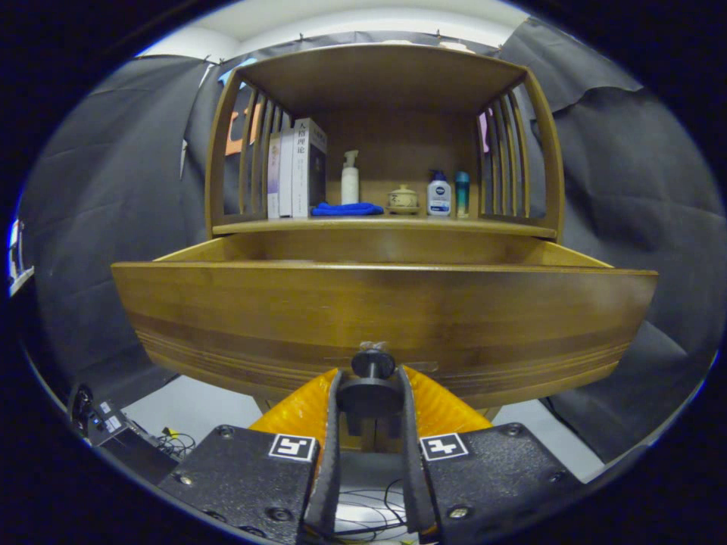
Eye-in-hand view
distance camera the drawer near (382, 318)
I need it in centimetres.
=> Looks like 14.0 centimetres.
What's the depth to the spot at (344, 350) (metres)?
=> The depth is 0.146 metres.
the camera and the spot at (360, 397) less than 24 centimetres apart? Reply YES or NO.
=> YES
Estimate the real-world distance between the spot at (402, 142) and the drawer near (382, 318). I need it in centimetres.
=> They're about 61.6 centimetres apart.
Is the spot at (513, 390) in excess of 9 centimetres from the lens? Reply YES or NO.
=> YES
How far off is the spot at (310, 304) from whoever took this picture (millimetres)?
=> About 141 millimetres.
